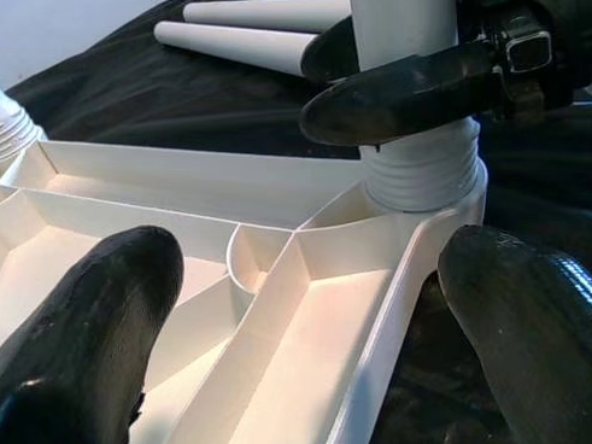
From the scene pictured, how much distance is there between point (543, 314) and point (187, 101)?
1.234 feet

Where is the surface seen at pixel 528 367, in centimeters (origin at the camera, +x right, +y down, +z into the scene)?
(3.4, 2.1, 7.4)

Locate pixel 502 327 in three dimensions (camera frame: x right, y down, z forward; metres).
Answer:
(0.033, 0.017, 0.081)

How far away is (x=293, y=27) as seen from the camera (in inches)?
16.62

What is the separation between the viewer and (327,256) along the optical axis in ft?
0.704

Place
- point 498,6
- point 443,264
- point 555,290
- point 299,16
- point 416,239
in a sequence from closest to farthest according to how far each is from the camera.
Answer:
point 555,290 < point 443,264 < point 498,6 < point 416,239 < point 299,16

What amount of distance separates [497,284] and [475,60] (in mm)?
91

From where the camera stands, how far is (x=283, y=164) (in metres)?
0.247

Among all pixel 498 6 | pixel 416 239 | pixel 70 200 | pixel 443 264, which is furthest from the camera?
pixel 70 200

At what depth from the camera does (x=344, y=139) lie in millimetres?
163

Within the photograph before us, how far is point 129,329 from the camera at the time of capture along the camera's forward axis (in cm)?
7.4

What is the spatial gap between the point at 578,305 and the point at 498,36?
0.334 feet

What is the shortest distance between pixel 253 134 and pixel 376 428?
214 millimetres

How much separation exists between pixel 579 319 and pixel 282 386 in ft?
0.450

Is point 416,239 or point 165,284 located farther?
point 416,239

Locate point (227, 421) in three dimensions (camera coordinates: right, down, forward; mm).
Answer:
(-25, 73, 179)

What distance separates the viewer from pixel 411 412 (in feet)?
0.568

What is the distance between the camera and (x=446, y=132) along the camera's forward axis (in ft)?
0.594

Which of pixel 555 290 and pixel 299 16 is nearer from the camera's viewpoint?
pixel 555 290

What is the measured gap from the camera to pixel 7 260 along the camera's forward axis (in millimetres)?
286

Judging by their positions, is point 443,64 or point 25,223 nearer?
point 443,64

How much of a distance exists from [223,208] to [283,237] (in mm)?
72

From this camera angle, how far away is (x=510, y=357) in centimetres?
7.9
